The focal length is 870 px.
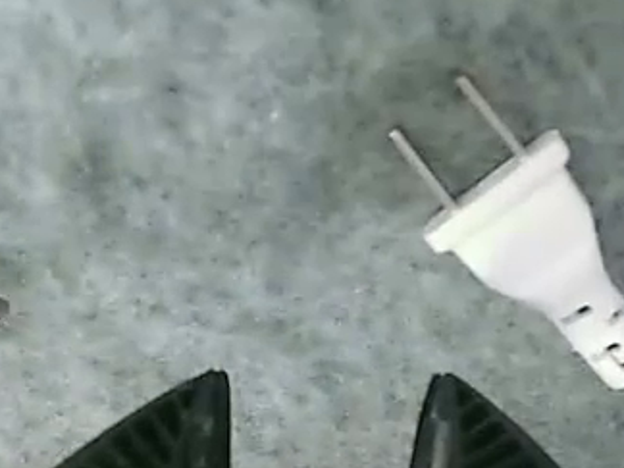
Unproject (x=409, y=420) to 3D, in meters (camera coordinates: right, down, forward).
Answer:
(0.018, 0.035, 0.160)

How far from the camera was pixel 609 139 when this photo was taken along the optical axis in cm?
13.3

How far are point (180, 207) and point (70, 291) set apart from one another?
2.6 centimetres

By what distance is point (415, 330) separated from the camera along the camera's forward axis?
0.151 metres

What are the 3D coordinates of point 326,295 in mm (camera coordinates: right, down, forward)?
(2, 11, 148)

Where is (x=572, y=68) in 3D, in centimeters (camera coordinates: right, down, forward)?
(3.8, -2.4, 12.9)

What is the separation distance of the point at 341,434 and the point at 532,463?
5.9 cm

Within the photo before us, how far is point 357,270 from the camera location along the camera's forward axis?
14.6 centimetres

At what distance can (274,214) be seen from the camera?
141mm

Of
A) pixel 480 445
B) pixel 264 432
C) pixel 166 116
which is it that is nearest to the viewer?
pixel 480 445

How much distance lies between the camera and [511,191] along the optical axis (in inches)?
4.89

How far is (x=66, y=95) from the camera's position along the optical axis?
0.133 meters

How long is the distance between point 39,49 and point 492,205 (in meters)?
0.070

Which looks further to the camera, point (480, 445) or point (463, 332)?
point (463, 332)

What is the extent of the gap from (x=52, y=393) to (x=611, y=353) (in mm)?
98

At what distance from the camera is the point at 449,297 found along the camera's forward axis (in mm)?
148

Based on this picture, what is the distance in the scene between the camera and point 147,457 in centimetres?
10.7

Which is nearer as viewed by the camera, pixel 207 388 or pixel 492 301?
pixel 207 388

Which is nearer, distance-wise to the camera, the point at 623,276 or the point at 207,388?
the point at 207,388

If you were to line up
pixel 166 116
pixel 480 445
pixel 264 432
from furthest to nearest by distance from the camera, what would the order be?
pixel 264 432 > pixel 166 116 > pixel 480 445

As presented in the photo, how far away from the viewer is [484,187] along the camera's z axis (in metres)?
0.127

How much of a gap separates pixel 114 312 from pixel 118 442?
0.045 meters
